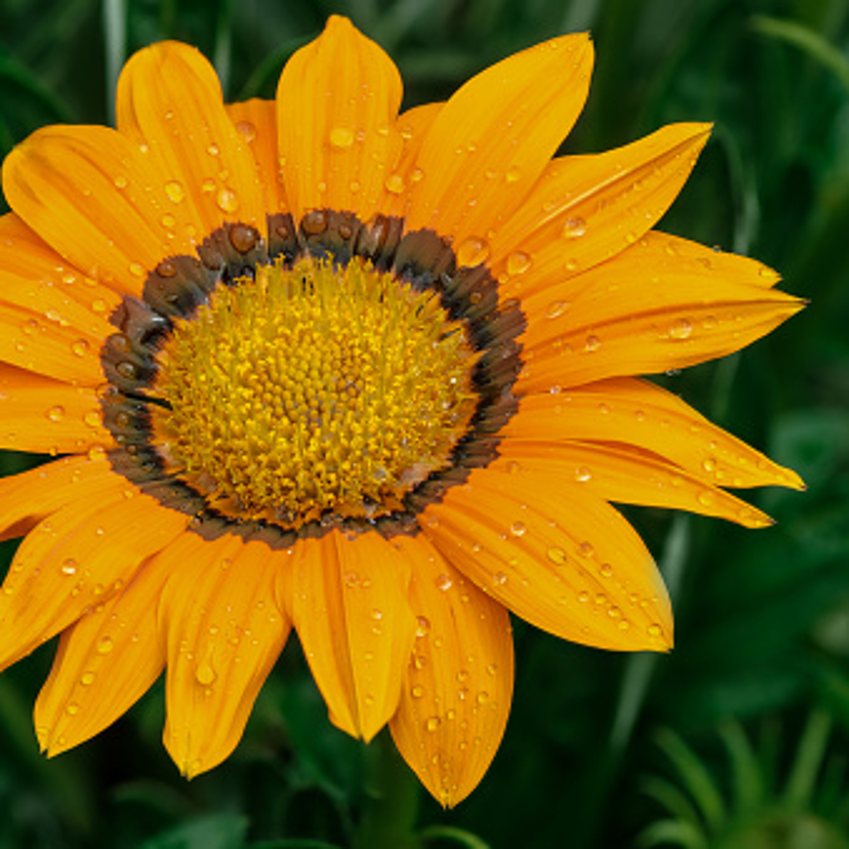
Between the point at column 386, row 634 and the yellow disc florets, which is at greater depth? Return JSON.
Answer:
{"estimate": "yellow disc florets"}
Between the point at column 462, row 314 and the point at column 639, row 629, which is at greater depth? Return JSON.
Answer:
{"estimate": "point at column 462, row 314"}
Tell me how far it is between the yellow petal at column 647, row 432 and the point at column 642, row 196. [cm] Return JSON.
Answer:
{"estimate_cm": 2.0}
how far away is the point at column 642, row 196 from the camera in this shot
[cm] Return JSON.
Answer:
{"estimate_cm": 16.0}
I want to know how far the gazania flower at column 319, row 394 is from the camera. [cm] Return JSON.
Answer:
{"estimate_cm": 17.2}
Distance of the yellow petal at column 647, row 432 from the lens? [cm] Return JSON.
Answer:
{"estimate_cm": 15.3}
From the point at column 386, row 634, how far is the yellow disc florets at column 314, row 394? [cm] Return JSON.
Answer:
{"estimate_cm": 3.1}
